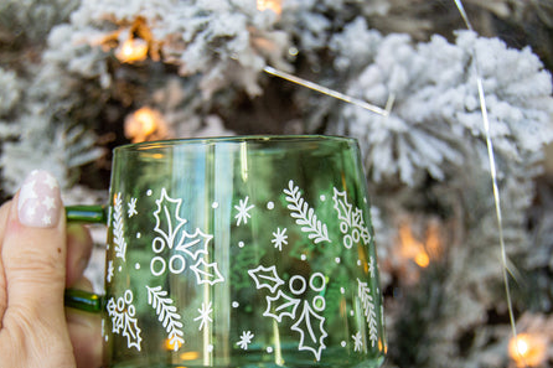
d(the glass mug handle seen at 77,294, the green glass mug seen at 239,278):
7.9 centimetres
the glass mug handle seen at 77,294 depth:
36.3 centimetres
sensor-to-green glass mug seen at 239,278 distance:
31.1 centimetres
